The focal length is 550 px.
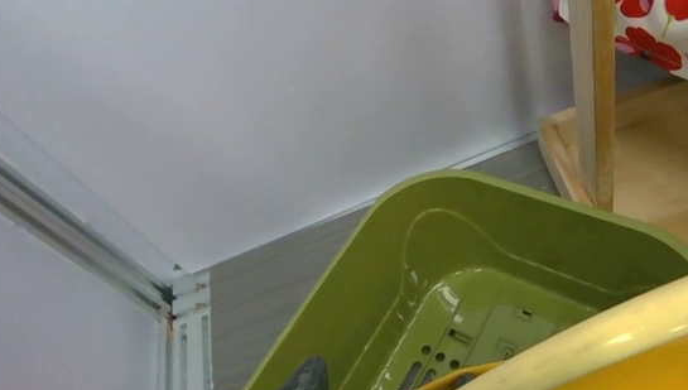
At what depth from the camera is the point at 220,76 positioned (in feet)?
1.574

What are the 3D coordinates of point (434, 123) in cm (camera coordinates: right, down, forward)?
(9.5, -7.4, 55.7)

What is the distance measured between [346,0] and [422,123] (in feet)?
0.528

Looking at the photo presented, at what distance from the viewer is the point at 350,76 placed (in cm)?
49.9

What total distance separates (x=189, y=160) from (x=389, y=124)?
0.655ft

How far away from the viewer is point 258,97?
19.81 inches

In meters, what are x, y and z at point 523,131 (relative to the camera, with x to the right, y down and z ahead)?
(0.198, -0.069, 0.583)

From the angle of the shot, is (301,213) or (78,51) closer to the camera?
(78,51)

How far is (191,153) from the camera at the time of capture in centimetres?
54.2

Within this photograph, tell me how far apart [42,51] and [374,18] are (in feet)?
0.854

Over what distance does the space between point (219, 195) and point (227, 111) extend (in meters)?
0.110

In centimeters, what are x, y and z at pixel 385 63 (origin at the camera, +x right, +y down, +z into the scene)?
(3.9, -12.0, 49.5)

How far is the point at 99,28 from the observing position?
43.0 cm

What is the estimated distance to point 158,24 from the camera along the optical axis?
0.434 m

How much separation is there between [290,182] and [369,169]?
0.085 m

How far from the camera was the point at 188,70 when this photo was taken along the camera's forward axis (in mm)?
471

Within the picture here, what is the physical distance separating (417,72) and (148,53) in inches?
9.15

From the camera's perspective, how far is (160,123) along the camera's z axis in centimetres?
50.9

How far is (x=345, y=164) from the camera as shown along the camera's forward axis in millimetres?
583
